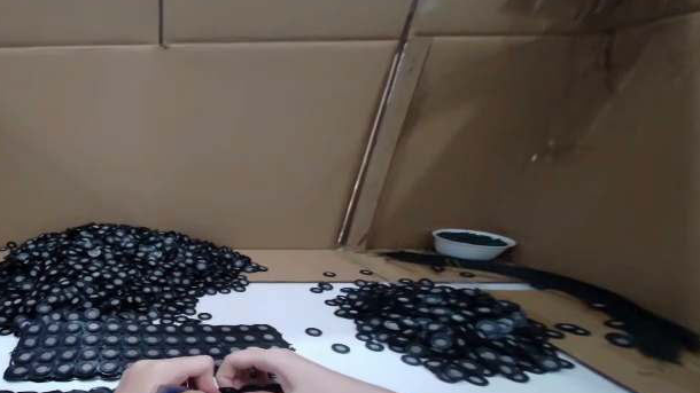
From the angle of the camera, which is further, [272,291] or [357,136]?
[357,136]

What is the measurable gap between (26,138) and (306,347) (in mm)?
607

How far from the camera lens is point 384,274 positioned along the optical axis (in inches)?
26.45

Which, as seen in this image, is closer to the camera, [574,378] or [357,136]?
[574,378]

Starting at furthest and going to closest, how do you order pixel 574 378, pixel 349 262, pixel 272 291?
pixel 349 262, pixel 272 291, pixel 574 378

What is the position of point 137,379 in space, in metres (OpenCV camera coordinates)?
(-0.126, 0.161, 0.191)

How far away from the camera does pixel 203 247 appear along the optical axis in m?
0.590

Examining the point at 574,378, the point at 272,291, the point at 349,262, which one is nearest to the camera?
the point at 574,378

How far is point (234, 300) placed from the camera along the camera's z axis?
0.481m

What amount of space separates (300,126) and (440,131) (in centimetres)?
23.1

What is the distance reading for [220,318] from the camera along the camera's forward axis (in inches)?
16.33

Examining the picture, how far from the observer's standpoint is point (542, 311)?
23.44 inches

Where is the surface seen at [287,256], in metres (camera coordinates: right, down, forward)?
(-0.098, 0.141, 0.715)

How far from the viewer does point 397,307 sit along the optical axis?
0.493 metres

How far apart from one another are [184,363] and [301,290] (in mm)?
347

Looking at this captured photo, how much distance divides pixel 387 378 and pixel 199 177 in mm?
486

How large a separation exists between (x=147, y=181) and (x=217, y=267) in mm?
243

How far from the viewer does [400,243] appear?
2.710ft

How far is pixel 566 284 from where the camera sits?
71.0 centimetres

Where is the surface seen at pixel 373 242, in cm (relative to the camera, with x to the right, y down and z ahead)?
(4.9, 11.8, 80.8)

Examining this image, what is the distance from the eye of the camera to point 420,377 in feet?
1.269

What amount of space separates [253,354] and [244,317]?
0.164 m
